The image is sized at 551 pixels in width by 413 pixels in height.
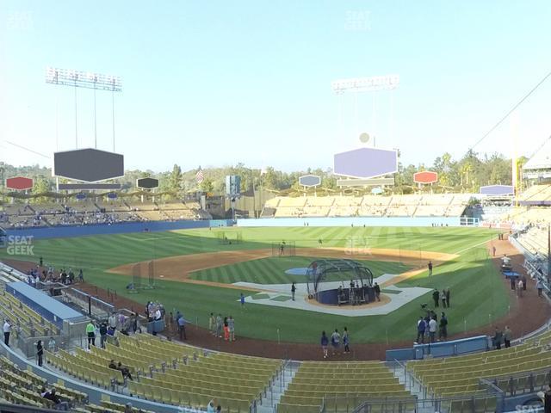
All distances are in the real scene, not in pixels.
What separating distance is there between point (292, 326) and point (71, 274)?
19487 millimetres

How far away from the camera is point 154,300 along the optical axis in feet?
93.5

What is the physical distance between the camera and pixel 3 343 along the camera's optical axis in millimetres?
18312

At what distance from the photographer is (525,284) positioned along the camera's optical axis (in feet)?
95.5

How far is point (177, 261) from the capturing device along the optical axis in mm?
44656

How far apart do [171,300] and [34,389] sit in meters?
15.7

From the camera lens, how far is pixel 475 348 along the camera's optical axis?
59.4 feet

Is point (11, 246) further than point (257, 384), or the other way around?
point (11, 246)

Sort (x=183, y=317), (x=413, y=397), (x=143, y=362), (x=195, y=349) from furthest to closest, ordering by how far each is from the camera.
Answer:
(x=183, y=317)
(x=195, y=349)
(x=143, y=362)
(x=413, y=397)

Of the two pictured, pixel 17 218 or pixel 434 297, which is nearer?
pixel 434 297

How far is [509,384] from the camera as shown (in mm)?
11859

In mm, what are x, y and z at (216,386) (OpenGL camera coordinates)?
(-1626, -4974, -13242)

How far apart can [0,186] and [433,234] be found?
219 ft

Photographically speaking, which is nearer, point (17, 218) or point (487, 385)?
point (487, 385)

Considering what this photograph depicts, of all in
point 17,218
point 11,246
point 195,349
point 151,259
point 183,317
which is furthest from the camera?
point 17,218

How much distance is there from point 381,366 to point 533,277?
69.9 ft

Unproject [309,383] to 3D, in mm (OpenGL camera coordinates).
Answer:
(972, -5058, -13727)

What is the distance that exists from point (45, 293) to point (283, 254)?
1015 inches

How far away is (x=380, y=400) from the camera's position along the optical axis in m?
11.6

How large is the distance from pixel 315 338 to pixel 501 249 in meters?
32.9

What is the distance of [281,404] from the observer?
11.8 meters

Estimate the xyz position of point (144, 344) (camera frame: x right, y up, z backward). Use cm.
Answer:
(-493, -518, -1802)

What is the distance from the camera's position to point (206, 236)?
7069 cm
